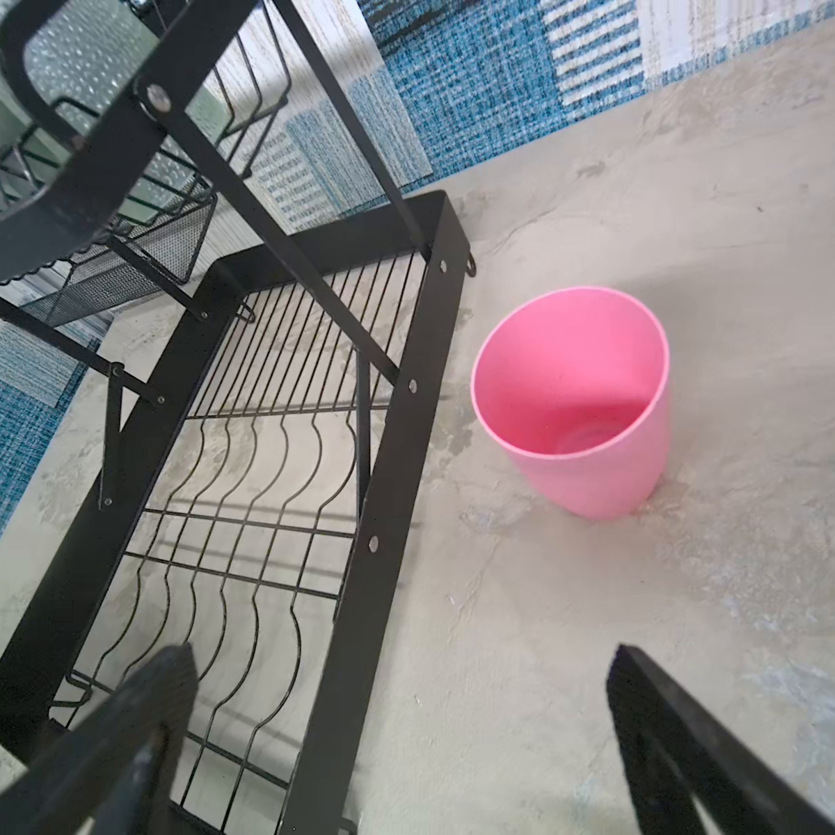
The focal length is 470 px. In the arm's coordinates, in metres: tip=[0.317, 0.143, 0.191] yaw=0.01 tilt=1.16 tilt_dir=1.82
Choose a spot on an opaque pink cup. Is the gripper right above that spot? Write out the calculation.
Opaque pink cup: at (572, 360)
Spot straight below the gripper: (579, 735)
Offset right in the picture ≈ 0.045 m
Offset up in the picture ≈ 0.151 m
Picture right, in the arm's axes = (cos(yaw), sin(yaw)) = (cos(0.01), sin(0.01)) = (1.000, 0.010)
Picture up, in the arm's axes = (-sin(yaw), cos(yaw)) = (-0.010, 1.000)
Move = offset right × picture right + offset up × picture up = 0.045 × (1.000, 0.010) + 0.151 × (-0.010, 1.000) = (0.043, 0.151) m
Target = tip + move = (0.317, 0.143) + (0.043, 0.151) = (0.360, 0.294) m
Distance to move = √(0.043² + 0.151²) = 0.157 m
Lined up (within 0.02 m)? 0.157 ≥ 0.02, so no
